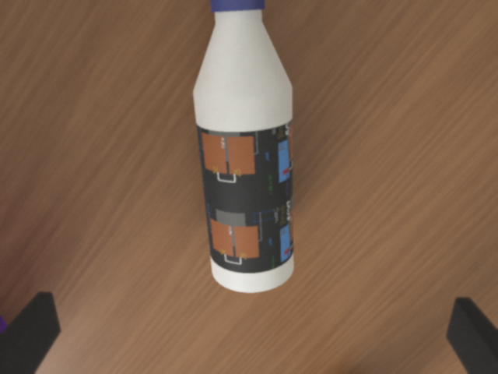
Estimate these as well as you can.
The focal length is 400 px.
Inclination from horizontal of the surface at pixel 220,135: 36°
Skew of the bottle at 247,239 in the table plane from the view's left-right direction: 87°
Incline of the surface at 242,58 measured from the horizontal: 25°
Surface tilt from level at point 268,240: 14°
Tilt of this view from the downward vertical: 25°
